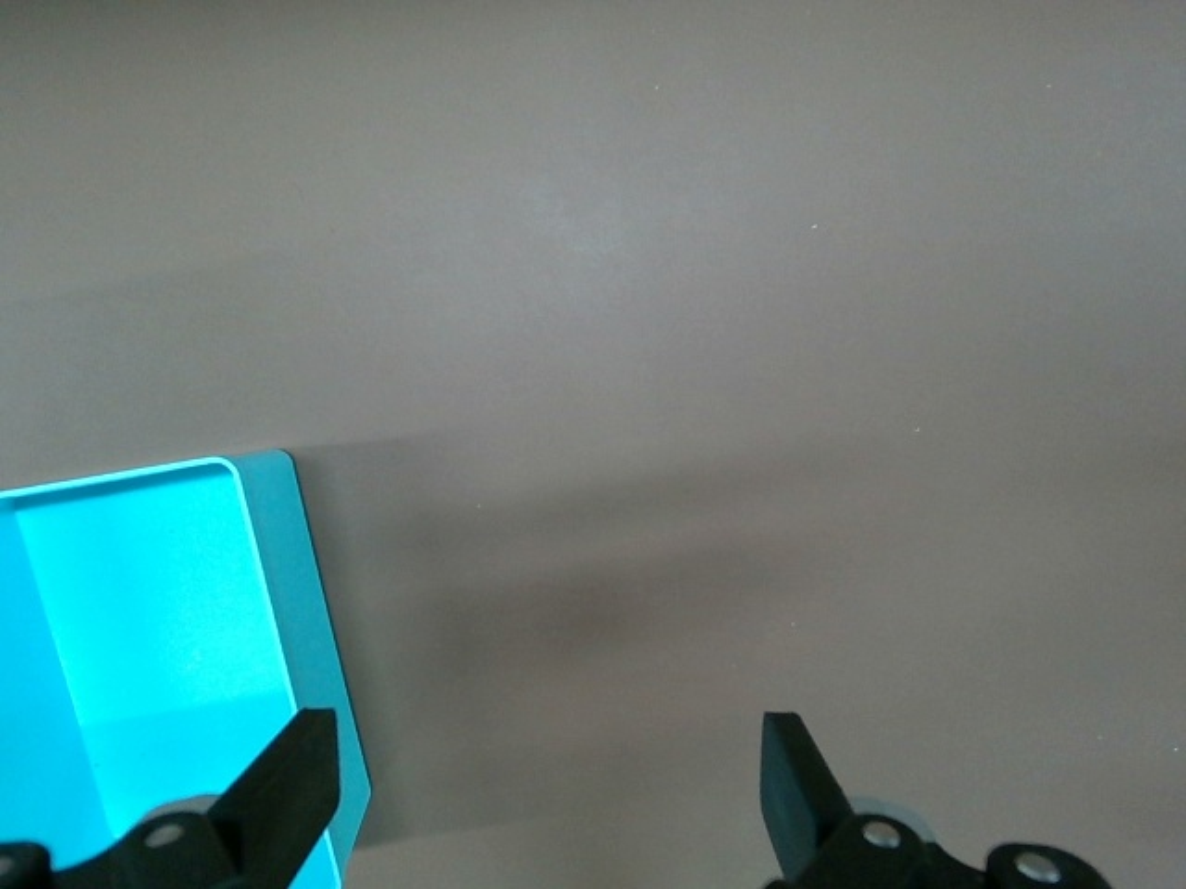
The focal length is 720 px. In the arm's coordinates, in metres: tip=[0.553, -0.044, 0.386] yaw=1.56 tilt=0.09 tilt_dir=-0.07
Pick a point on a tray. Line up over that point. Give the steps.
Tray: at (306, 593)
Spot straight below the gripper: (588, 442)
Offset right in the image ~ -0.210 m
Offset up in the image ~ -0.103 m
Image right, in the arm's axes = (cos(yaw), sin(yaw)) = (cos(1.56), sin(1.56)) = (0.011, 1.000)
Image up, in the arm's axes = (-sin(yaw), cos(yaw)) = (-1.000, 0.011)
Move = offset right * image right + offset up * image up = -0.210 * (0.011, 1.000) + (-0.103) * (-1.000, 0.011) = (0.101, -0.211) m
New position = tip + move = (0.553, -0.044) + (0.101, -0.211) = (0.654, -0.255) m
Distance to move = sqrt(0.101**2 + (-0.211)**2) = 0.234 m
Already lined up (within 0.02 m)? 0.234 >= 0.02, so no
